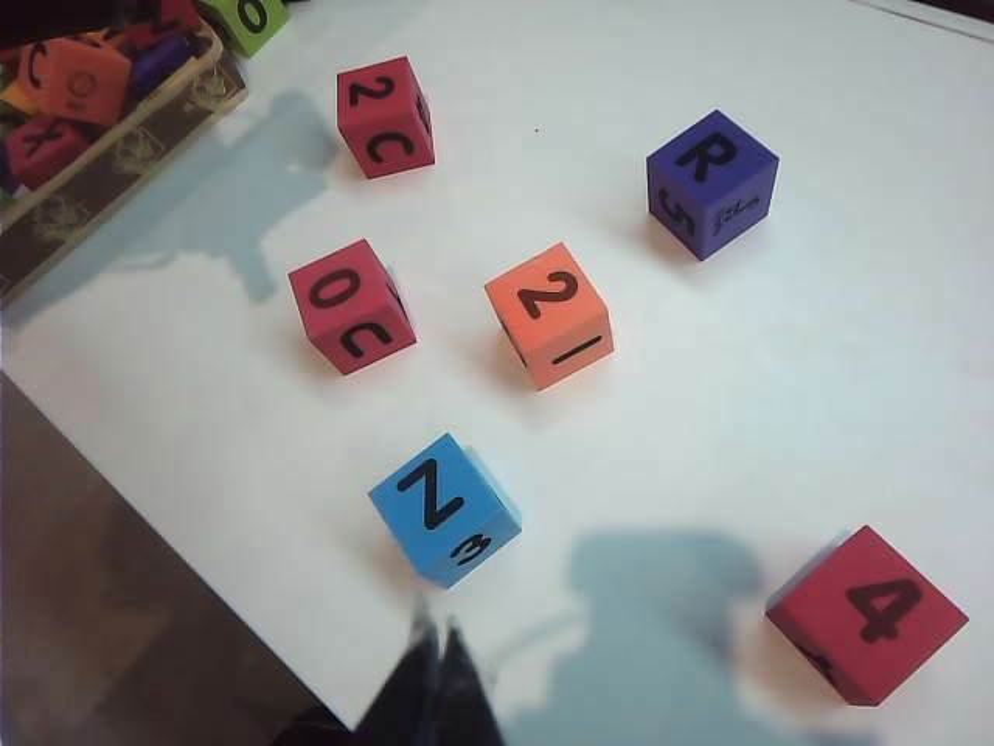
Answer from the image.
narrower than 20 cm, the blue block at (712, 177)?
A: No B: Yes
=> B
